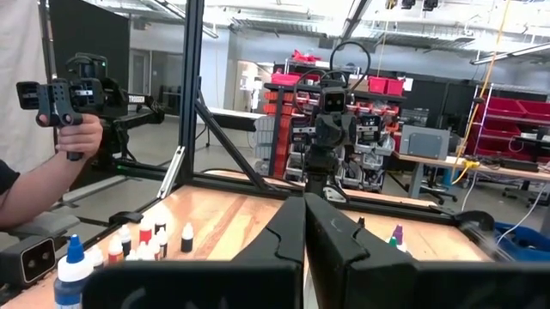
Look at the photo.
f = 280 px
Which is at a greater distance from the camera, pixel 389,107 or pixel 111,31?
pixel 111,31
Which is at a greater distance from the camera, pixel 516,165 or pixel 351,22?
pixel 351,22
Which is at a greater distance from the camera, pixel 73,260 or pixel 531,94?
pixel 531,94
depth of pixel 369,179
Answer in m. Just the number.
2.27
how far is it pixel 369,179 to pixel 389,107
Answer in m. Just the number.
0.59
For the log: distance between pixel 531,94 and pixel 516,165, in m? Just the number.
2.85
